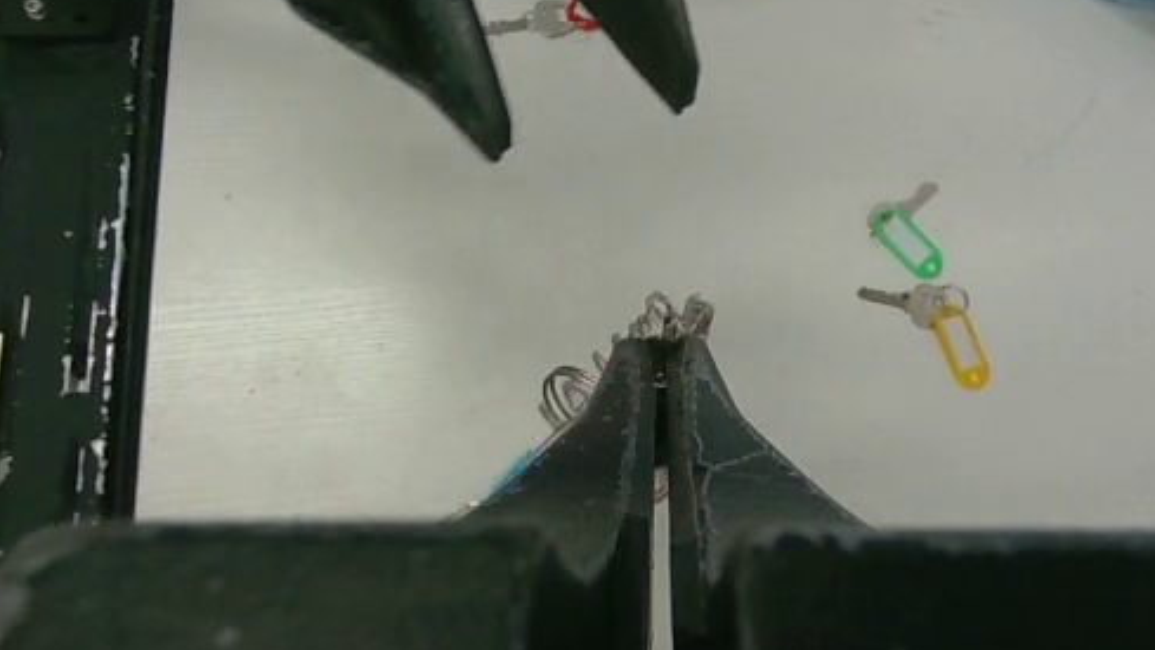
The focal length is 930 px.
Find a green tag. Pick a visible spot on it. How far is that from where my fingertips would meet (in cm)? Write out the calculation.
Where the fingertips would meet: at (666, 355), depth ≈ 14.9 cm
Green tag: at (896, 230), depth ≈ 53.4 cm
Forward = object depth - fingertip depth = 53.4 - 14.9 = 38.5 cm
Right of the fingertips ≈ 12.9 cm
Down from the fingertips ≈ -2.9 cm
Total distance = √(forward² + right² + down²) = √(38.5² + 12.9² + (-2.9)²) = 40.7 cm
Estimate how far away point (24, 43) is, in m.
0.471
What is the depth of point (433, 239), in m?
0.482
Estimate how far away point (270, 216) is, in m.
0.470
